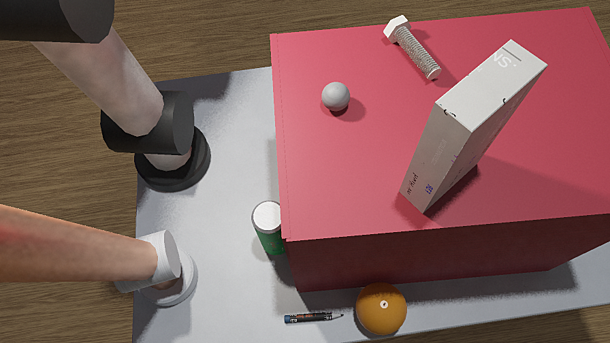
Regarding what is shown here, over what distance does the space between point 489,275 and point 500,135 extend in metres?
0.321

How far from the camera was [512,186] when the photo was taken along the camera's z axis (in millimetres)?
478

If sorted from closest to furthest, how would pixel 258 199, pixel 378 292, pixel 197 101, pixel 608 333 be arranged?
1. pixel 378 292
2. pixel 258 199
3. pixel 197 101
4. pixel 608 333

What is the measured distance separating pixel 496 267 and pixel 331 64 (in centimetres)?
40.2

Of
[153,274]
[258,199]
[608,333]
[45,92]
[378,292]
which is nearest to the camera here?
[153,274]

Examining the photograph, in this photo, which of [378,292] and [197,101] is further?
[197,101]

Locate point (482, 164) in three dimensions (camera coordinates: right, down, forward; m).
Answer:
(0.200, -0.008, 0.491)

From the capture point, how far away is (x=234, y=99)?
90.8 cm

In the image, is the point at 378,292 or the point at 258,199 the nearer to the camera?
the point at 378,292

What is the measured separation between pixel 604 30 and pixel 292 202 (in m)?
2.140

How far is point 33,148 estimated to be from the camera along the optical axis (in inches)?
71.61

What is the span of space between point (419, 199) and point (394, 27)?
22.8 cm

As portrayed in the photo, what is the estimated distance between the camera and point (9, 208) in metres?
0.315

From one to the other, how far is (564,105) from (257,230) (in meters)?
0.434

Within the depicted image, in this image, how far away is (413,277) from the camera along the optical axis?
69.2 centimetres

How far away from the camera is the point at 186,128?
73.3cm

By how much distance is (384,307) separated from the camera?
0.649 m

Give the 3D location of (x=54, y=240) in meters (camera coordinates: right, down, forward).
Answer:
(-0.201, 0.055, 0.350)

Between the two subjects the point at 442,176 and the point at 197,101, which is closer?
the point at 442,176

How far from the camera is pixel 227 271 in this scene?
753 mm

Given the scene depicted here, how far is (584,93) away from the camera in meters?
0.526

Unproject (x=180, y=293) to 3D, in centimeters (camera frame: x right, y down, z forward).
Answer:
(-20.2, 19.8, 70.8)

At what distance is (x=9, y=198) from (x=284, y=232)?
1.704 metres
